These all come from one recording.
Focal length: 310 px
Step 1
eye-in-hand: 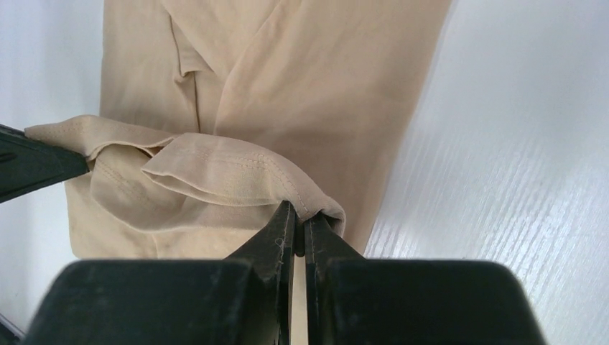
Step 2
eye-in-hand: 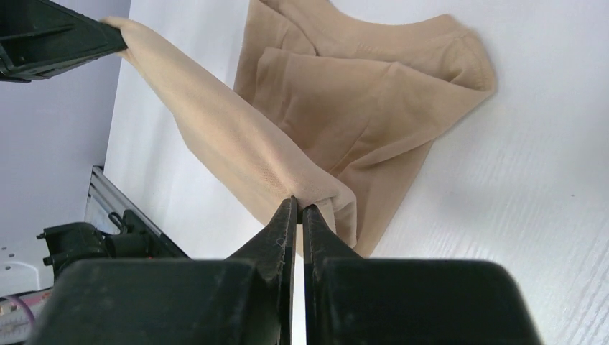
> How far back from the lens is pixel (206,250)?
459 millimetres
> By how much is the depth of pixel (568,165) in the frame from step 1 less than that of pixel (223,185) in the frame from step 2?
286 millimetres
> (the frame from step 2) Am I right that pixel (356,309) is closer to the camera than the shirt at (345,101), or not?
yes
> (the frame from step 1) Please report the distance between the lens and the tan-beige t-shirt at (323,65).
186 millimetres
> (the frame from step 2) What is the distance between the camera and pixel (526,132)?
226 millimetres
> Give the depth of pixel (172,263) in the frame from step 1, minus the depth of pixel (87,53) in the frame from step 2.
-222 millimetres
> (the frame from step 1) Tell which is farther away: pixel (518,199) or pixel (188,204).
pixel (188,204)
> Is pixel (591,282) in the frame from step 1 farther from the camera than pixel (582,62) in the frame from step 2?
no
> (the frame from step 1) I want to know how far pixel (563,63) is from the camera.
146 millimetres
